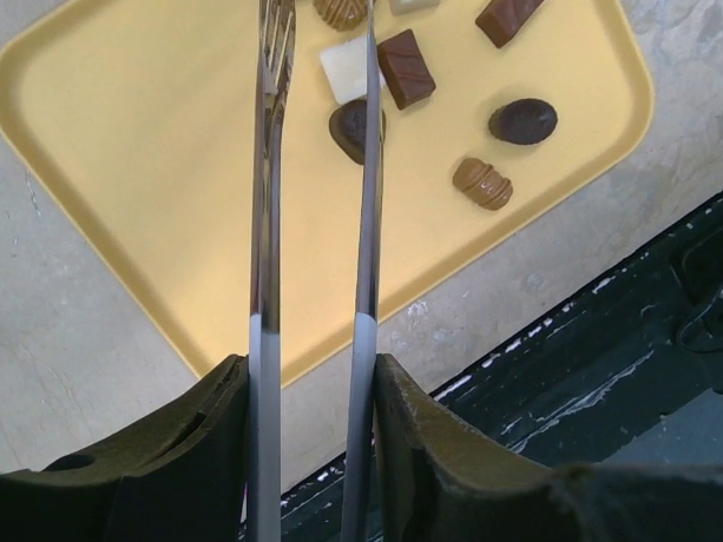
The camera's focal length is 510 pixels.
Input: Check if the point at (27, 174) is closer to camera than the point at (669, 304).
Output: Yes.
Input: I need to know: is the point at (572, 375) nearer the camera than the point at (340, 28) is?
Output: No.
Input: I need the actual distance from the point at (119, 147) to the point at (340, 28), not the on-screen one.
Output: 0.130 metres or so.
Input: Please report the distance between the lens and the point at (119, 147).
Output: 0.257 metres, roughly.
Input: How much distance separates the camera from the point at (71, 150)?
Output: Maybe 0.253 metres.
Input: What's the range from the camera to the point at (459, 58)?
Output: Somewhere near 0.281 metres.
